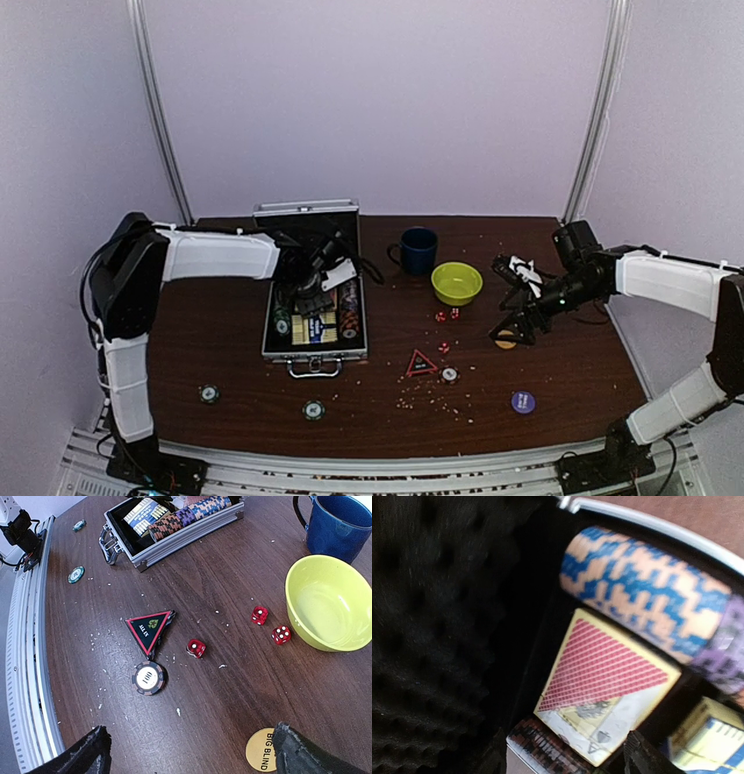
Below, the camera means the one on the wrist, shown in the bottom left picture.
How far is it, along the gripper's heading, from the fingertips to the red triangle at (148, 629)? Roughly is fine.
I'd say 15 centimeters.
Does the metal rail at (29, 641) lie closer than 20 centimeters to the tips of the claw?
no
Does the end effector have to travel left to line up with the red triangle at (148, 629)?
yes
